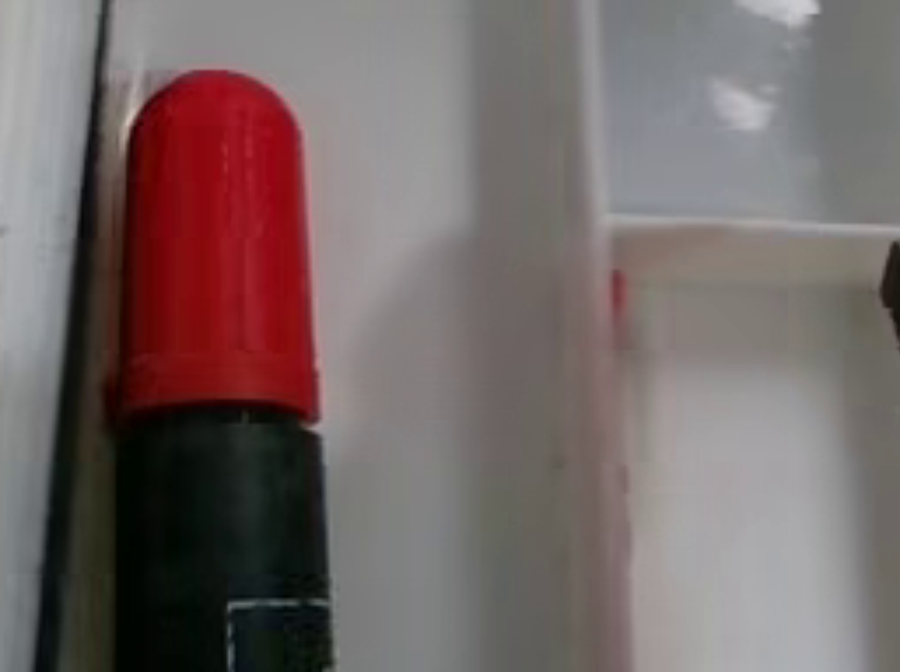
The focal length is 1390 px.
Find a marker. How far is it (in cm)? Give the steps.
Location: (222, 537)
Endpoints: (118, 547), (328, 545)
Span in pixels = sqrt((328 - 118)^2 + (547 - 545)^2) = 210 px
Actual span: about 1.8 cm
Depth = focal length * actual span / span in pixels = 1390 * 1.8 / 210 = 11.9 cm
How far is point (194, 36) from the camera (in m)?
0.14
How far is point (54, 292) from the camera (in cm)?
13.4
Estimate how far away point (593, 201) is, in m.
0.13
